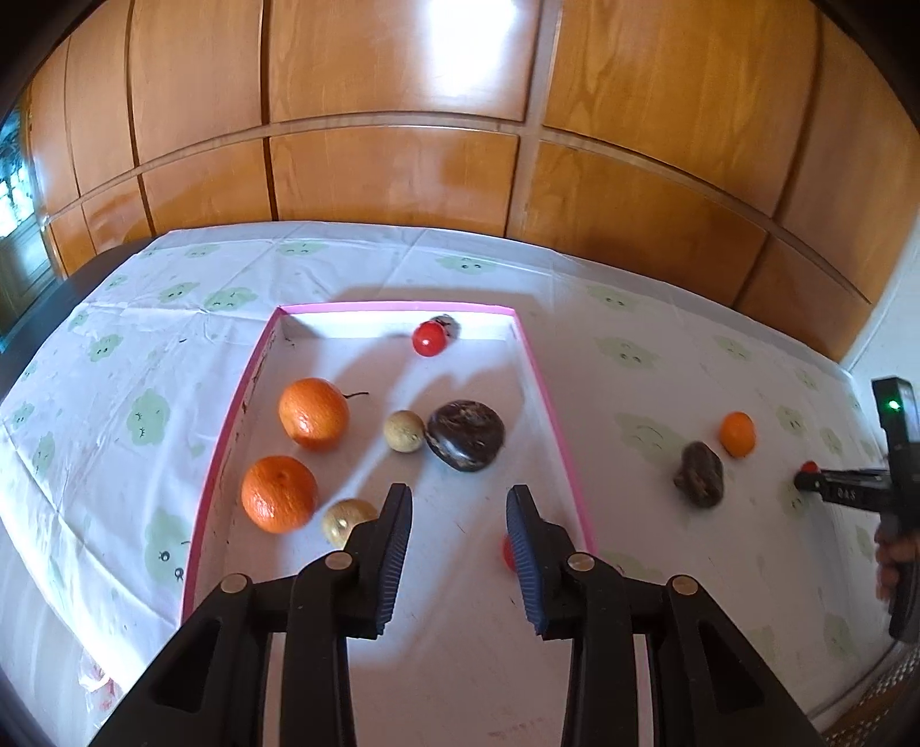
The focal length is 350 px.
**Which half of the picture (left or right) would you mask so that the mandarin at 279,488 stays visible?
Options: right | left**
right

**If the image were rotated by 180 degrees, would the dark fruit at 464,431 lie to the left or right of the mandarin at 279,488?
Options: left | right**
left

